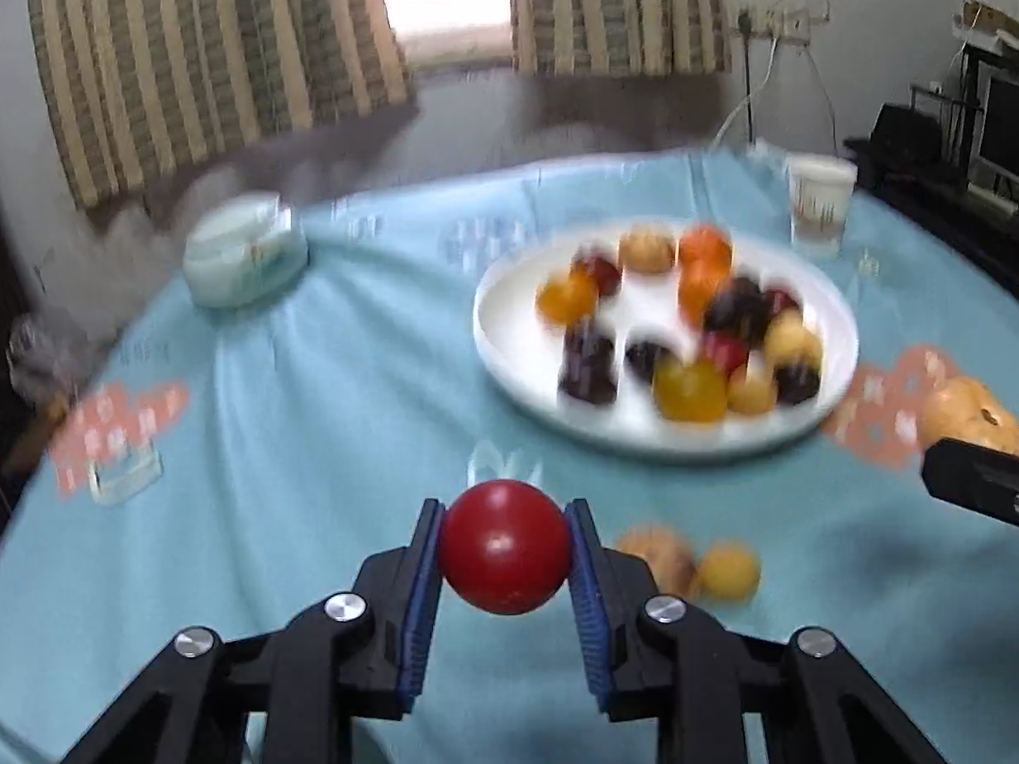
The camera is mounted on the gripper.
Weighing the small red fruit at (504, 538) against the paper cup for camera distance, the nearer is the small red fruit.
To fit around the small red fruit at (504, 538), the fingers should spread 3 centimetres.
The camera's distance to the white plate comes out to 33 centimetres.
